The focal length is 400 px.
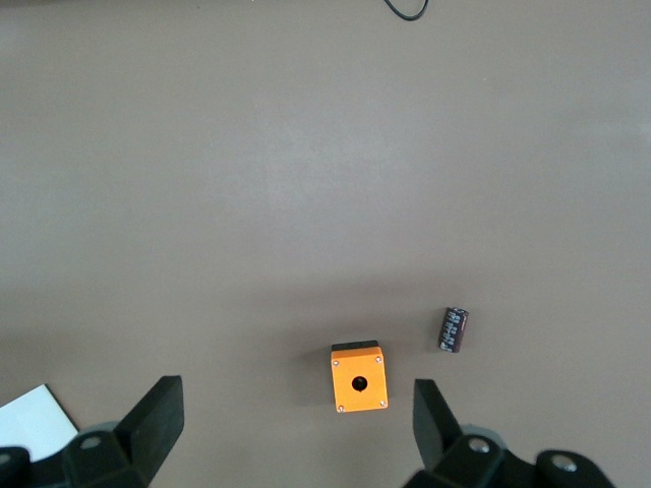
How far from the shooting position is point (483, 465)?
0.097 metres

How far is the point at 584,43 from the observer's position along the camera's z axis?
55.6 cm

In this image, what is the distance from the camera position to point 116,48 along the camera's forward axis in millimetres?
567

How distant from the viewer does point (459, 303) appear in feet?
1.938

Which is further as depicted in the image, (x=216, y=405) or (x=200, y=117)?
(x=216, y=405)

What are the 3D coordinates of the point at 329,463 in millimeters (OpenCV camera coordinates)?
(2, 343, 616)

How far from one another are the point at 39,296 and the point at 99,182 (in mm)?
201

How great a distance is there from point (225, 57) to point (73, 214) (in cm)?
32.6

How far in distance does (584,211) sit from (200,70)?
23.59 inches

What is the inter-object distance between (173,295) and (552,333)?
579 mm

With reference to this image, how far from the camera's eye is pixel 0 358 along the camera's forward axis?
1.997ft

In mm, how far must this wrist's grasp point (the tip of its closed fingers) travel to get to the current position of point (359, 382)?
413

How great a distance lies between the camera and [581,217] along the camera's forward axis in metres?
0.577

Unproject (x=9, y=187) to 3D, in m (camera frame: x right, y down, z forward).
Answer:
(-0.479, -0.087, 0.586)

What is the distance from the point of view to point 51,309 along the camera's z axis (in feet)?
1.973

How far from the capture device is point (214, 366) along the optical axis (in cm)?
60.5

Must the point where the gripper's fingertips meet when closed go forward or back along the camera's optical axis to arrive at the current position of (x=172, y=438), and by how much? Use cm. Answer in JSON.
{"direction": "back", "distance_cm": 2.5}

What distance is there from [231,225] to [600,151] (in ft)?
1.812

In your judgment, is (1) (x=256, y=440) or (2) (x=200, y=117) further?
(1) (x=256, y=440)

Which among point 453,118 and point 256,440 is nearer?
point 453,118

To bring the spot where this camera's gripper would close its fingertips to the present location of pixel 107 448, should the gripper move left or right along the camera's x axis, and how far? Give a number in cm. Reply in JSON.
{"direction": "left", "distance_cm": 4.9}

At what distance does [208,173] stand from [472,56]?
1.373 ft

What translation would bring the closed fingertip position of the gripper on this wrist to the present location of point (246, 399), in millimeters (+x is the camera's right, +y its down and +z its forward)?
(-116, 179, 445)

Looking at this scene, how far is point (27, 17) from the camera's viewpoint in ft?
1.854

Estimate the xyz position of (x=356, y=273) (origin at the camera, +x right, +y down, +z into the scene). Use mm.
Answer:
(42, 42, 589)
